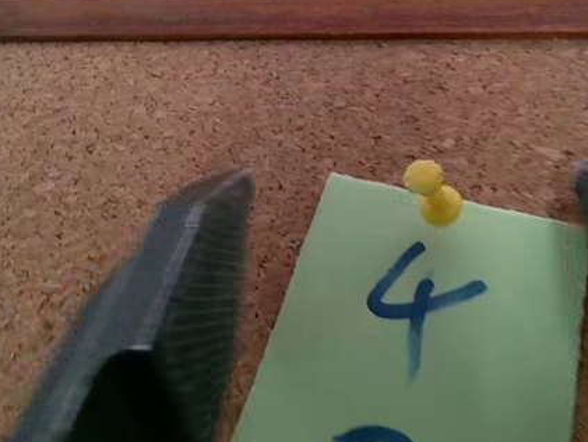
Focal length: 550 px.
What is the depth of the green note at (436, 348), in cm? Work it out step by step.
Physical span ≈ 5.2 cm
Opposite edges: (272, 334), (576, 361)
Span in pixels = √((576 − 272)² + (361 − 334)²) = 305 px
Distance = focal length × physical span / span in pixels = 550 × 5.2 / 305 = 9.4 cm
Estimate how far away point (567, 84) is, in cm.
12.3
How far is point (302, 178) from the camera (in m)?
0.117
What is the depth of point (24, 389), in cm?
9.8
